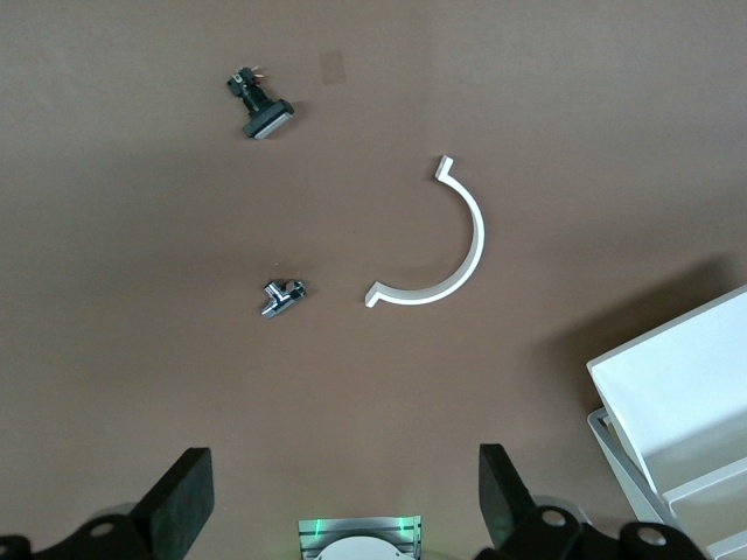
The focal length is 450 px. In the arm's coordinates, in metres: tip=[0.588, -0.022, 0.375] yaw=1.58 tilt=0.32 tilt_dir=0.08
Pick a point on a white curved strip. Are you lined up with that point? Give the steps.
White curved strip: at (379, 291)
Spot straight below the gripper: (358, 207)
Gap right in the picture ≈ 0.021 m
Gap up in the picture ≈ -0.097 m
Picture right, in the arm's axes = (cos(yaw), sin(yaw)) = (cos(1.58), sin(1.58)) = (-0.009, 1.000)
Picture up, in the arm's axes = (-sin(yaw), cos(yaw)) = (-1.000, -0.009)
Move = gap right * picture right + gap up * picture up = 0.021 * (-0.009, 1.000) + (-0.097) * (-1.000, -0.009) = (0.097, 0.022) m
Goal = tip + move = (0.588, -0.022) + (0.097, 0.022) = (0.685, 0.000) m
Distance to move = sqrt(0.097^2 + 0.022^2) = 0.099 m
Lined up (within 0.02 m)? 0.099 >= 0.02, so no
